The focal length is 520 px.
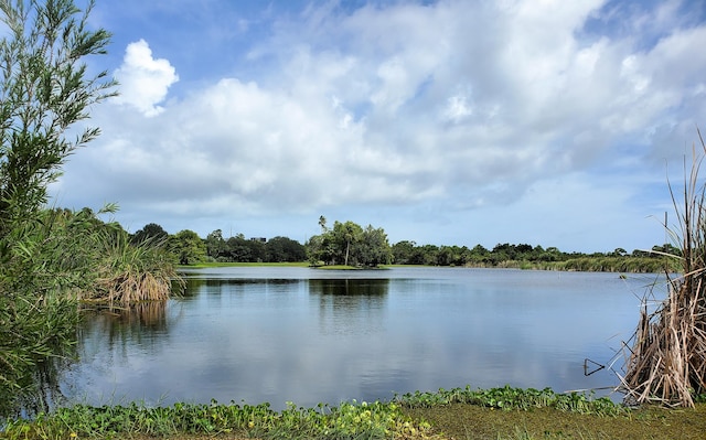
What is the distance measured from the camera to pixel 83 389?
837 centimetres

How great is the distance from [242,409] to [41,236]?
2.87 metres

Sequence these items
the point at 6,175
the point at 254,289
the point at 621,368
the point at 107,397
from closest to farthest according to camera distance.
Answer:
the point at 6,175
the point at 107,397
the point at 621,368
the point at 254,289

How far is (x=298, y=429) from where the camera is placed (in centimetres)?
536

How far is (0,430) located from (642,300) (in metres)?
8.84

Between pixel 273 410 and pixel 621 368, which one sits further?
pixel 621 368

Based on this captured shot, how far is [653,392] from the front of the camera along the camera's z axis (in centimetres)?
740

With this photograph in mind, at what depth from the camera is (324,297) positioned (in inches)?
1030

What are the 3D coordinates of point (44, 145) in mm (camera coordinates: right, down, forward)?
(-2873, -699, 4875)

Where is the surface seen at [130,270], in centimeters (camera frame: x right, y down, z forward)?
(-909, 207, 2139)

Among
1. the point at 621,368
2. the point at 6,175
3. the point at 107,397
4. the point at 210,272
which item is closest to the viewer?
the point at 6,175

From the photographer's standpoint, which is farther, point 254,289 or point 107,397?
point 254,289

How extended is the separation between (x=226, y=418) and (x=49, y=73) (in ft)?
13.0

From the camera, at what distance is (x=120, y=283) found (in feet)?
70.6

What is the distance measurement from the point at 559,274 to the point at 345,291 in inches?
1667

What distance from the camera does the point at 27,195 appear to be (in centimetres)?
499

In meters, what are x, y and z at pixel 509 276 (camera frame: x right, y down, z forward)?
(16.89, 6.09, 56.59)

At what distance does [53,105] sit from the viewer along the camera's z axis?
5.30 m

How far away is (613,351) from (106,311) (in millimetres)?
17032

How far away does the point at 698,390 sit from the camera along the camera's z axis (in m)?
7.45

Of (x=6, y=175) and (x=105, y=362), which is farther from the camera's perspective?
(x=105, y=362)

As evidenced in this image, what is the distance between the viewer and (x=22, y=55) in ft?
18.0

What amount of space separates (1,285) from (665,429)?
720 cm
